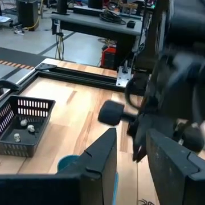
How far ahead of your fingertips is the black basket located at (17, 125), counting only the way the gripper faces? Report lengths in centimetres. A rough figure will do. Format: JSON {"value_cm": 29}
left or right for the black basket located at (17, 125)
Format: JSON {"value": "left"}
